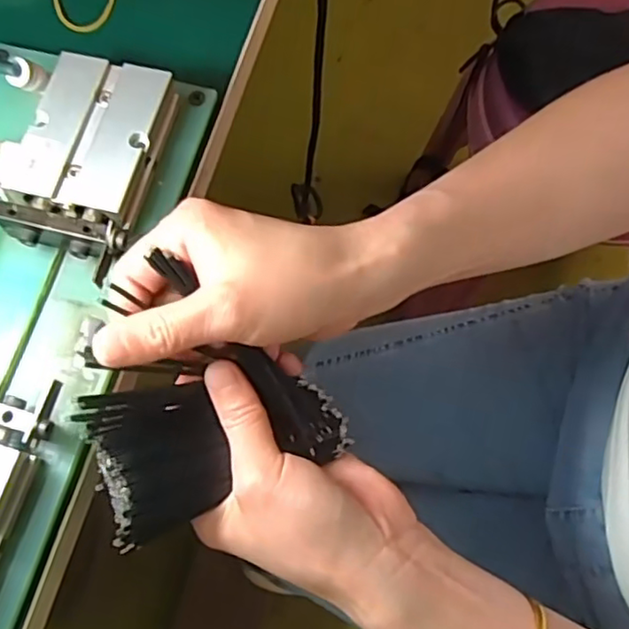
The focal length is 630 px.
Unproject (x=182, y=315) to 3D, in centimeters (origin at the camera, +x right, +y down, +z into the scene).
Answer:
(-4.9, 0.1, 23.1)

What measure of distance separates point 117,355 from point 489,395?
1.149 feet

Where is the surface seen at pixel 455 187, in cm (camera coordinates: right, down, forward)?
(6.0, -5.4, 27.6)

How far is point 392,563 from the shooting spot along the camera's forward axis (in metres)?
0.239

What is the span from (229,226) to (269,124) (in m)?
0.812

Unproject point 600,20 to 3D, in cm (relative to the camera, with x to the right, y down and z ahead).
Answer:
(27.9, -28.6, 64.6)

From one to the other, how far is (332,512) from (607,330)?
0.299 m

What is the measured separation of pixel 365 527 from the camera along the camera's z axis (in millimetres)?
242

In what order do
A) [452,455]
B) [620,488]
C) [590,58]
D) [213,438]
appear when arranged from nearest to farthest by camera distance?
[213,438] < [620,488] < [452,455] < [590,58]

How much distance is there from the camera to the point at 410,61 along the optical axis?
124.1 cm

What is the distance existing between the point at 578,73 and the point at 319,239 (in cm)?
50.2

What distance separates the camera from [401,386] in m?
0.509

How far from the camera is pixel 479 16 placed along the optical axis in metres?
1.418

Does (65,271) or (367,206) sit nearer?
(65,271)

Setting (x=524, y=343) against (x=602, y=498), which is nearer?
(x=602, y=498)

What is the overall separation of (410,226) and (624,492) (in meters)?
0.224

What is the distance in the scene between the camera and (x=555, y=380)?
488 millimetres

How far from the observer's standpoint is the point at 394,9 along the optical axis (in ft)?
4.320

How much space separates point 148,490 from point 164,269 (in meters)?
0.087

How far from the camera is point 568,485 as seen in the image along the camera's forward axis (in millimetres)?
424

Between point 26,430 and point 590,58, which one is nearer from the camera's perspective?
point 26,430

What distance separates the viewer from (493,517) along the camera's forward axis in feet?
1.723

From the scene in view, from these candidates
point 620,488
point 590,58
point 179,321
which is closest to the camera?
point 179,321
